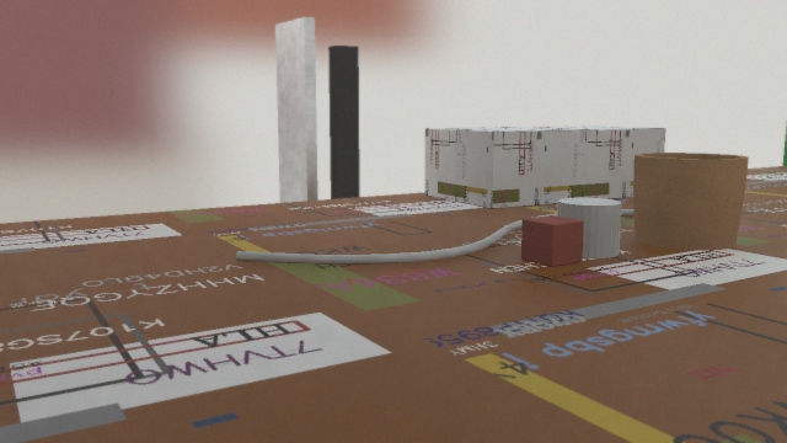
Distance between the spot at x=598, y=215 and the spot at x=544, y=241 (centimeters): 3.7 cm
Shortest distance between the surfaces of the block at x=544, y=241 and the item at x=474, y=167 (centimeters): 17.4 cm
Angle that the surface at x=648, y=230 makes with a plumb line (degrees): 6 degrees
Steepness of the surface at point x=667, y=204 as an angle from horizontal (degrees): 86 degrees
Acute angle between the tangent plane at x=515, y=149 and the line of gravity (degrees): 0 degrees
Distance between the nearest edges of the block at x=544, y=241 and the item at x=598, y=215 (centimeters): 0.6 cm
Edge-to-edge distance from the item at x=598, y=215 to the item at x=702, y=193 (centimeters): 2.7 cm
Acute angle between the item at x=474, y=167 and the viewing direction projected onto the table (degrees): 61 degrees
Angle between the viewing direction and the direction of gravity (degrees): 81 degrees
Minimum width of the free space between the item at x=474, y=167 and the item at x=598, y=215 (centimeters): 15.2 cm
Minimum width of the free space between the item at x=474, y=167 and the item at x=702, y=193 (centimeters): 13.3 cm
